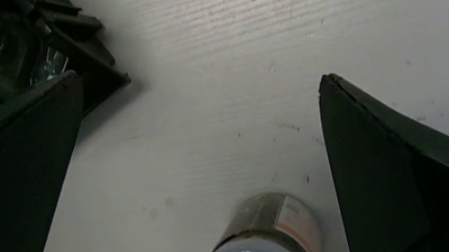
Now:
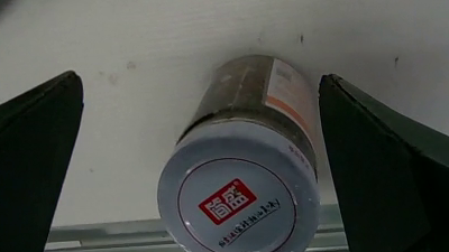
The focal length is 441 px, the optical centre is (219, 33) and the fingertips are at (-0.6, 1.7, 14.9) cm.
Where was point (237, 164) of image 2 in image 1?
out of view
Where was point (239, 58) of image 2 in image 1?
[257, 195]
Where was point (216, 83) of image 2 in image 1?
[237, 214]
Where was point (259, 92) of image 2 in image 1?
[272, 219]
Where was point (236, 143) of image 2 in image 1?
out of view
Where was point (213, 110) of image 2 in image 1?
[235, 232]
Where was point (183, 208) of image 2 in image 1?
out of view
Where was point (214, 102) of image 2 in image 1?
[236, 227]
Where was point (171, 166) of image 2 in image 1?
out of view
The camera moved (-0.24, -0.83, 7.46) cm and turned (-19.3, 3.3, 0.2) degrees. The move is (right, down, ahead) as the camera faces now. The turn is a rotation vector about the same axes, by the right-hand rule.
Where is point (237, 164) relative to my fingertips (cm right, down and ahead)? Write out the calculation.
Match in image 1: out of view, so can't triangulate
Estimated depth ≈ 15.6 cm
Right of the camera = (x - centre x) × depth / focal length = (237 - 219) × 15.6 / 441 = 0.6 cm
Down from the camera = (y - centre y) × depth / focal length = (164 - 33) × 15.6 / 441 = 4.6 cm
From the fingertips = (right, down, depth) - fingertips = (0.6, 4.6, 15.6) - (-0.6, 1.7, 14.9) = (1.2, 2.9, 0.7) cm
If I closed now, would that point be between the fingertips? no
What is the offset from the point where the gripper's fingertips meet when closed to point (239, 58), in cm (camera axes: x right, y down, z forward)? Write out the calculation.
Match in image 1: (257, 195)
Lens distortion: small, but the point shifts too little to triangulate reliably
Estimated depth ≈ 24.3 cm
Right of the camera = (x - centre x) × depth / focal length = (239 - 219) × 24.3 / 441 = 1.1 cm
Down from the camera = (y - centre y) × depth / focal length = (58 - 33) × 24.3 / 441 = 1.4 cm
From the fingertips = (right, down, depth) - fingertips = (1.1, 1.4, 24.3) - (-0.6, 1.7, 14.9) = (1.7, -0.3, 9.4) cm
If I closed now, would that point be between the fingertips? no
